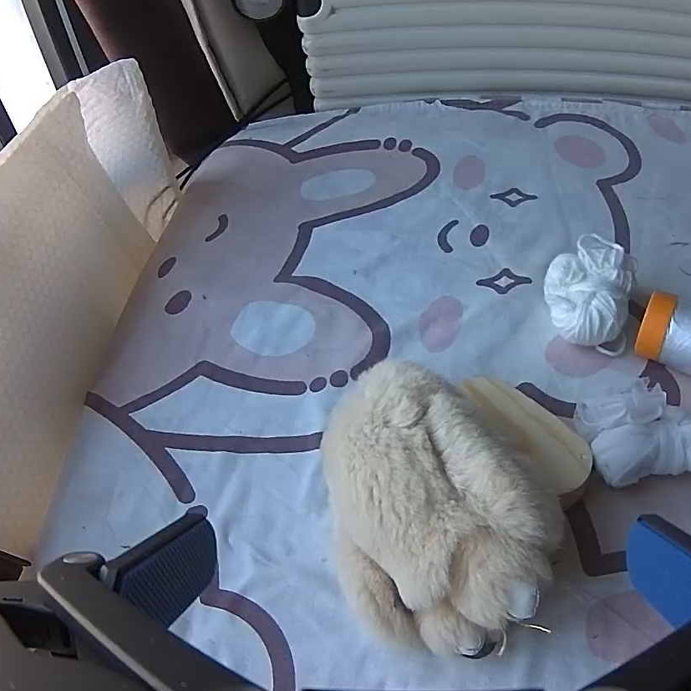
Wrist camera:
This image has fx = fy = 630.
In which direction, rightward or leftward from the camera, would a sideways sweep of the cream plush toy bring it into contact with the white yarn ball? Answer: rightward
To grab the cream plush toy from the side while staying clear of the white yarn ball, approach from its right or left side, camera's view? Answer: left
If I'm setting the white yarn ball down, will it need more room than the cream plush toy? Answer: no
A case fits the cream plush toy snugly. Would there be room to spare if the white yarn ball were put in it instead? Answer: yes
